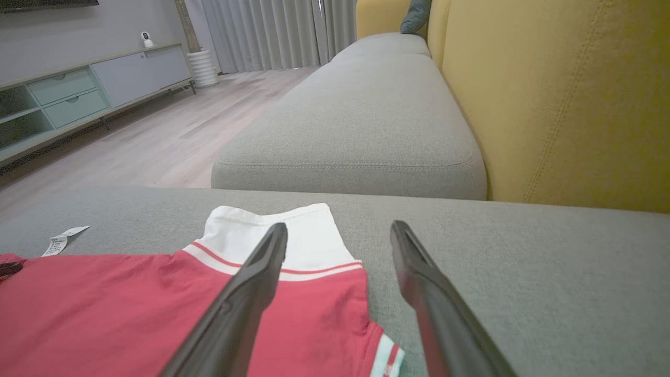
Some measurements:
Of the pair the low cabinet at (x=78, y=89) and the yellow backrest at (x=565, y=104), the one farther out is the low cabinet.
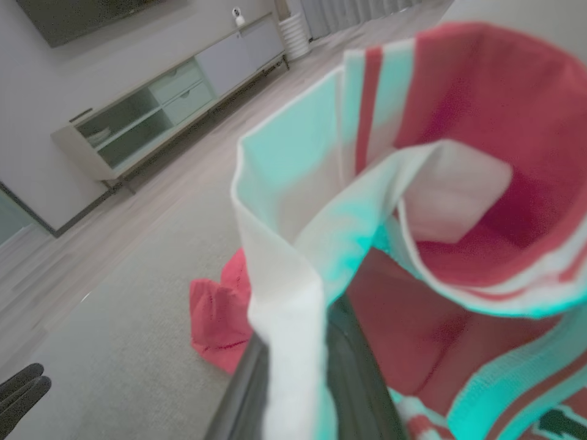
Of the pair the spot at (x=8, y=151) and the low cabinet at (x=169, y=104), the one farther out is the low cabinet at (x=169, y=104).
